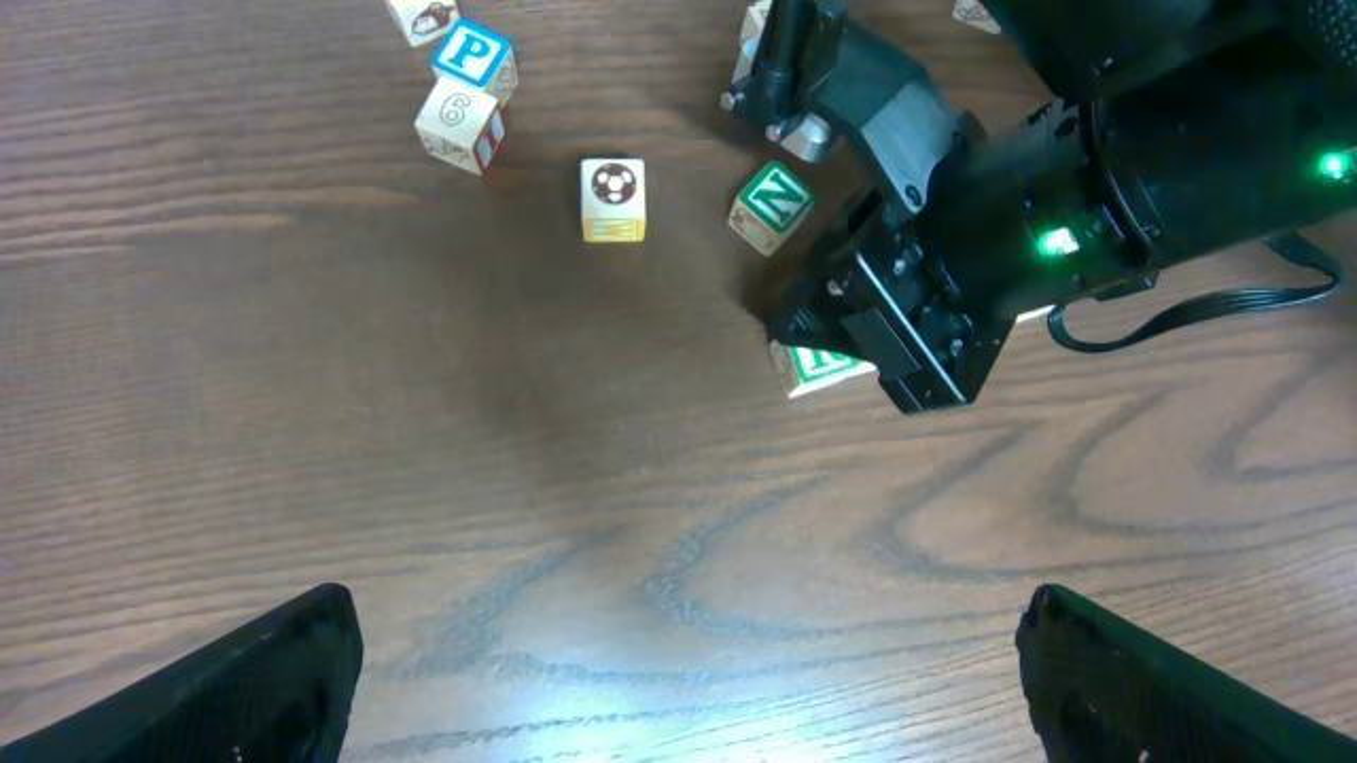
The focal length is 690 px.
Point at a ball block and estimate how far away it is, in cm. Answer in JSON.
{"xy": [459, 123], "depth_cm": 32.3}
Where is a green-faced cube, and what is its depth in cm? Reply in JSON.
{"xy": [813, 369], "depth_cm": 32.2}
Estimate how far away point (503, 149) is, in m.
0.355
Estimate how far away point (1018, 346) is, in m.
0.363
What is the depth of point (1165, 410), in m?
0.364
